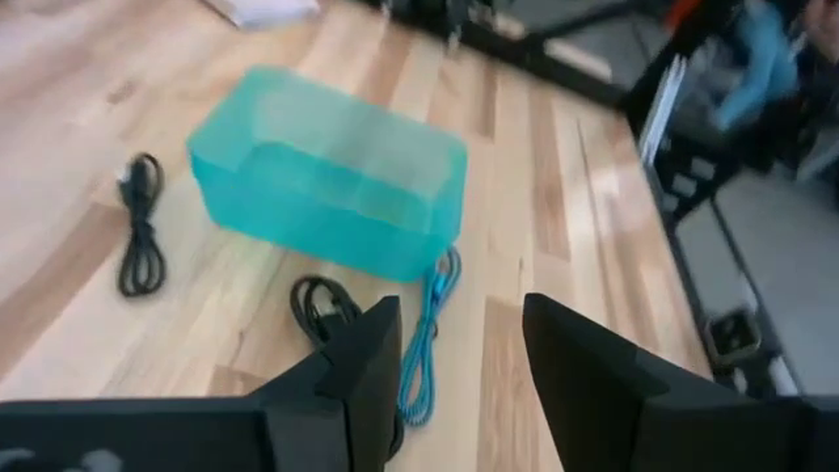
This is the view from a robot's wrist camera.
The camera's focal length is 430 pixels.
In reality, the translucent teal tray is eighteen centimetres wide.
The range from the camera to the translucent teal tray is thirty-eight centimetres.
